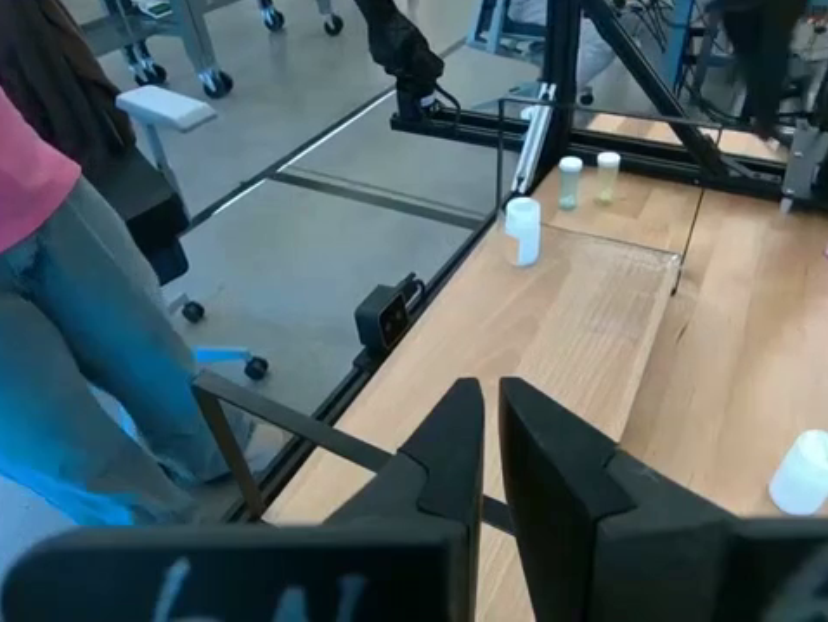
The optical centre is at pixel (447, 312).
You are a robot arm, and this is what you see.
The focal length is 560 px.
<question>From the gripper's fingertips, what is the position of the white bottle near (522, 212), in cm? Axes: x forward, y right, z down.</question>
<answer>[41.9, 6.3, -10.8]</answer>
